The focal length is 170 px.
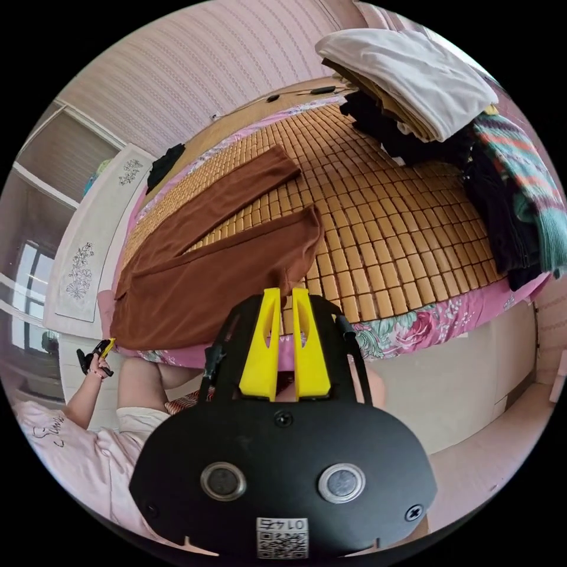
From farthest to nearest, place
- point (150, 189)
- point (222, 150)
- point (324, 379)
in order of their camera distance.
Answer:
point (150, 189) > point (222, 150) > point (324, 379)

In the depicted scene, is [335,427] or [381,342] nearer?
[335,427]

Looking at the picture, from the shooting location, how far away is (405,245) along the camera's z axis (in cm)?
22.0

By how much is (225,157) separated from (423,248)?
0.763 meters

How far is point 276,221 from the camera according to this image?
316mm

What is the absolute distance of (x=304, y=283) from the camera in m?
0.272

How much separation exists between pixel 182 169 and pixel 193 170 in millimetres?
247

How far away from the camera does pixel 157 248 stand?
53.2cm

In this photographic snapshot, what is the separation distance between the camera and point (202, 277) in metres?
0.365

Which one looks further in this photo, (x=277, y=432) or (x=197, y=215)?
(x=197, y=215)

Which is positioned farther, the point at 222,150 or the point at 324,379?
the point at 222,150

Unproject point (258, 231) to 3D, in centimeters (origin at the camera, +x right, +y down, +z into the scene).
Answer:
(-5.4, -12.1, 32.9)

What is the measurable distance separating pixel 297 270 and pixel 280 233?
9.1 cm

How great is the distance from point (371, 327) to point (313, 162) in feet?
1.315

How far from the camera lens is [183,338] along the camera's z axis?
342mm

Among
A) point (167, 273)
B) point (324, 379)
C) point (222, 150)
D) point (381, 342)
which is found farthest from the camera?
point (222, 150)

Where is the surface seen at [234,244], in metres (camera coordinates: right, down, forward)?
(-0.113, -0.100, 0.349)

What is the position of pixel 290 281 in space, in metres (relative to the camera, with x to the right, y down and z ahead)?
(0.009, -0.013, 0.270)

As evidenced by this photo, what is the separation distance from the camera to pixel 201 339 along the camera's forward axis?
0.321 m

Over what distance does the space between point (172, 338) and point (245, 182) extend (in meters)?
0.472

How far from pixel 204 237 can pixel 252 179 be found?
0.216m

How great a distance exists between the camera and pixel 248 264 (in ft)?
1.057

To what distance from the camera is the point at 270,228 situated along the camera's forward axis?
0.320 metres
